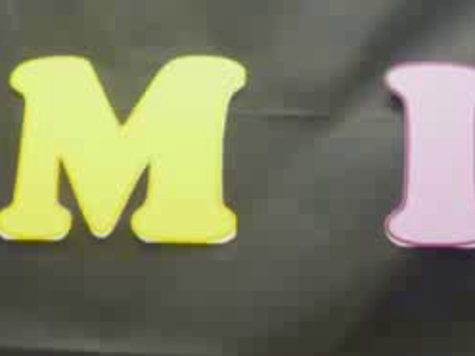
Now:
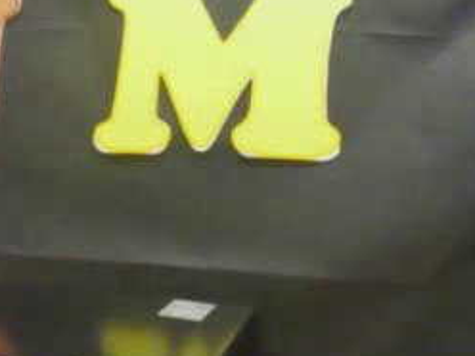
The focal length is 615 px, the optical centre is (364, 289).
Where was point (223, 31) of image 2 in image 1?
[121, 115]
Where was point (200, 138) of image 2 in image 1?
[100, 224]
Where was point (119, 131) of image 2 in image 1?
[21, 216]
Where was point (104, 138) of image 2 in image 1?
[7, 224]
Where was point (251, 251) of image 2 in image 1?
[155, 334]
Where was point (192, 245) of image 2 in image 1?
[98, 330]
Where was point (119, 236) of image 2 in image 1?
[25, 320]
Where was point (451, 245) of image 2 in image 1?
[347, 318]
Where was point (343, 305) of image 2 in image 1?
out of view
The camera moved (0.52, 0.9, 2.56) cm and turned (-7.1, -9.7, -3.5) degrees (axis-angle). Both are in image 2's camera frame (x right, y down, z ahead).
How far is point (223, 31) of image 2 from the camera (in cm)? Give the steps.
Match in image 1: (121, 115)
Lens distortion: too large to triangulate
Depth ≈ 74.5 cm
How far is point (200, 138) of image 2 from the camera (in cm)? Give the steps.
Match in image 1: (100, 224)
Lens distortion: too large to triangulate
Depth ≈ 77.6 cm
